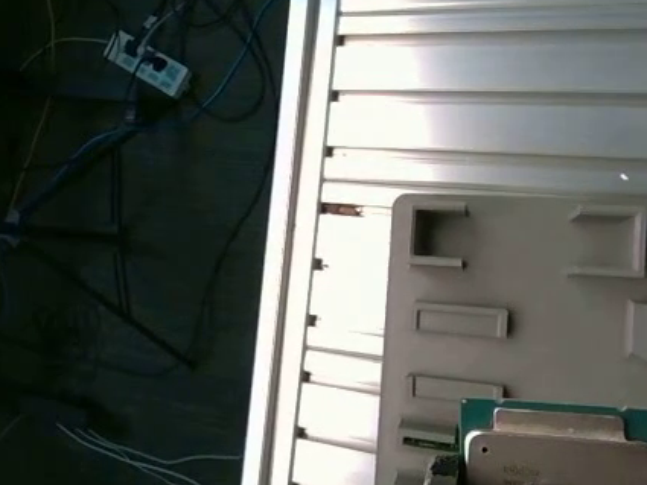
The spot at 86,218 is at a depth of 127.6 cm.
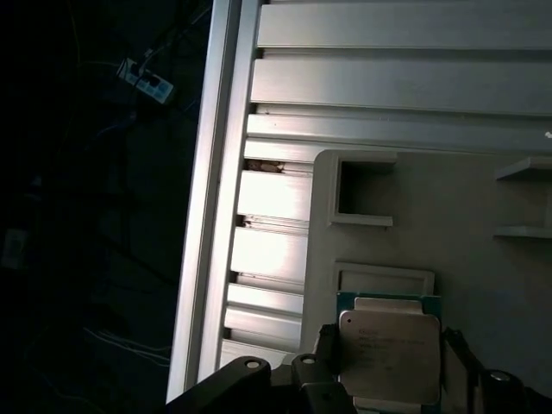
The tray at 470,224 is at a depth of 18.5 cm.
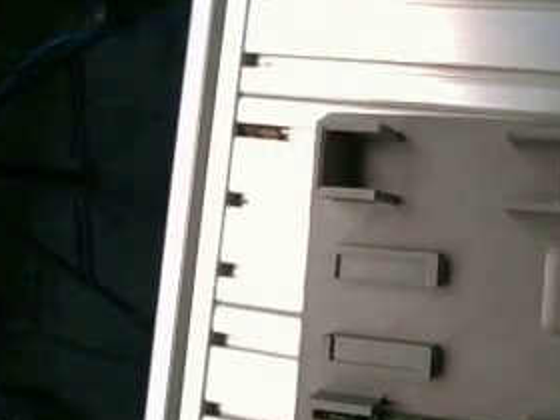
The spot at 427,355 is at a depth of 35.1 cm.
